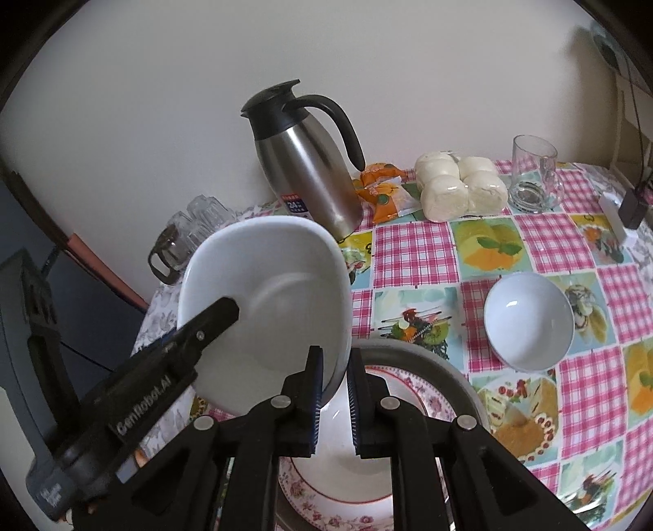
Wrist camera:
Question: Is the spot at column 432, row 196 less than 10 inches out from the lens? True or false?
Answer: False.

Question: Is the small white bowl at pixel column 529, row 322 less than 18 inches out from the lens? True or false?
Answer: True.

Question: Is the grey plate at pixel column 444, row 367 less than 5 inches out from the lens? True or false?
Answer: False.

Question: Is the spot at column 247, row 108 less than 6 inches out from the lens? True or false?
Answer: False.

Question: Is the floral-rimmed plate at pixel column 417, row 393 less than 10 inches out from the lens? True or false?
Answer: True.

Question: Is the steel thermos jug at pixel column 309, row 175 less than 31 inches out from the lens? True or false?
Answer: True.

